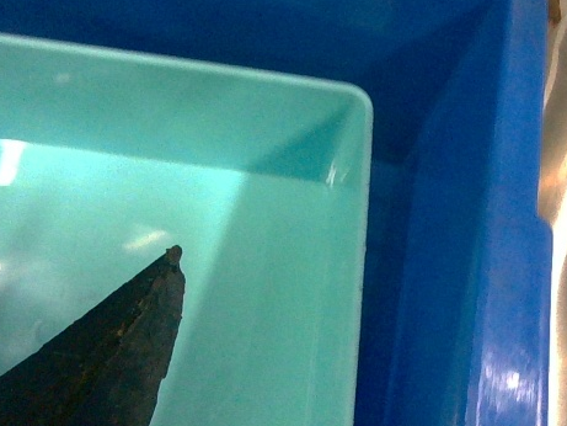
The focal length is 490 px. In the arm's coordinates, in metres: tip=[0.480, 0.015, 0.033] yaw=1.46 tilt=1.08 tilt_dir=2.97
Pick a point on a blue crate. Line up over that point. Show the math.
Blue crate: at (464, 271)
Going straight down, the gripper lands at: (336, 355)
Offset right in the image ≈ 0.037 m
Offset up in the image ≈ 0.020 m
Image right, in the arm's axes = (cos(yaw), sin(yaw)) = (cos(1.46), sin(1.46)) = (0.111, 0.994)
Image up, in the arm's axes = (-sin(yaw), cos(yaw)) = (-0.994, 0.111)
Move = offset right × image right + offset up × image up = 0.037 × (0.111, 0.994) + 0.020 × (-0.994, 0.111) = (-0.016, 0.039) m
Target = tip + move = (0.480, 0.015) + (-0.016, 0.039) = (0.464, 0.054) m
Distance to move = √((-0.016)² + 0.039²) = 0.042 m
Lined up before moving (within 0.02 m)? 0.042 ≥ 0.02, so no
